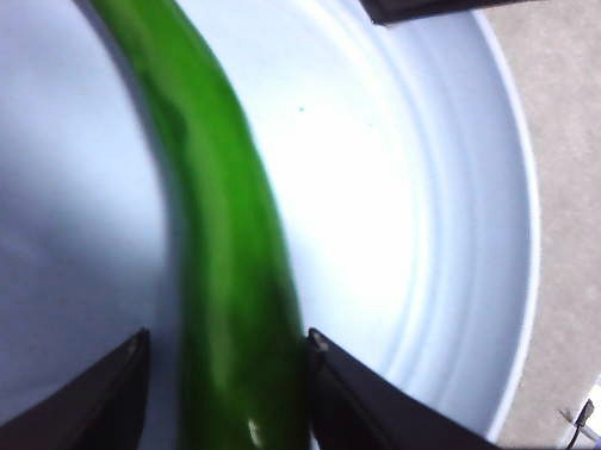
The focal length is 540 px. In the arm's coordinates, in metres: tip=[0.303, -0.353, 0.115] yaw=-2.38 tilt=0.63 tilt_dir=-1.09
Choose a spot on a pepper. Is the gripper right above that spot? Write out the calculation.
Pepper: pixel (225, 250)
Spot straight below the gripper: (228, 348)
Gap right in the image: about -0.001 m
Gap up in the image: about 0.024 m
Image right, in the arm's axes = (cos(yaw), sin(yaw)) = (cos(-2.38), sin(-2.38)) = (-0.724, -0.690)
Image up, in the arm's axes = (-sin(yaw), cos(yaw)) = (0.690, -0.724)
Move = gap right * image right + gap up * image up = -0.001 * (-0.724, -0.690) + 0.024 * (0.690, -0.724) = (0.017, -0.017) m
Target = tip + move = (0.303, -0.353) + (0.017, -0.017) = (0.320, -0.370) m
Length of the move = sqrt(0.017^2 + (-0.017)^2) = 0.024 m
Lined up (within 0.02 m)? 0.024 >= 0.02, so no
